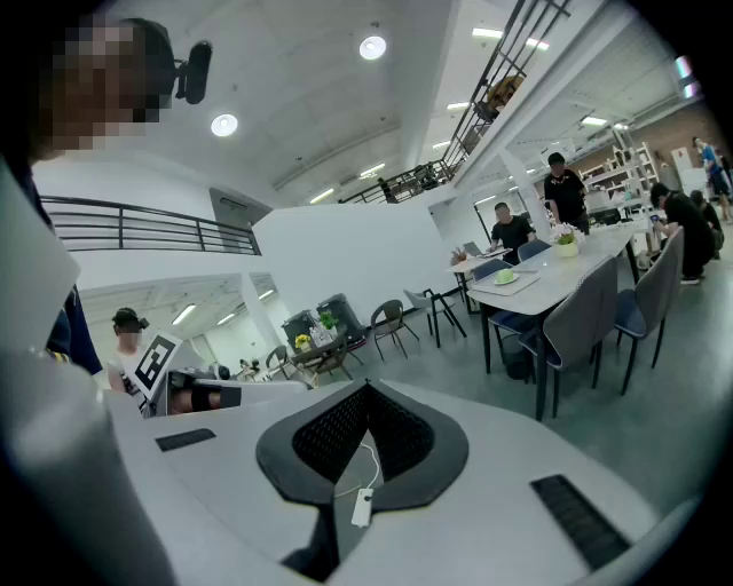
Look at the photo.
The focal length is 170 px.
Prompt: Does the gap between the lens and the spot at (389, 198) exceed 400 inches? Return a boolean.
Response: False

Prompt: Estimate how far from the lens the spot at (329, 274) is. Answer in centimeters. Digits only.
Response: 365.9

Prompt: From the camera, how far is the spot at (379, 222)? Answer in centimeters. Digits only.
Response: 350.7

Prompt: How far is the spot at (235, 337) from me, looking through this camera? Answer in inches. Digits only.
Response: 176.4

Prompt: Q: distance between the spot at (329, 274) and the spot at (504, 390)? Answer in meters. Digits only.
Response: 3.460

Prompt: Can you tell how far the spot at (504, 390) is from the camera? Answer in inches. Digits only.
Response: 36.6

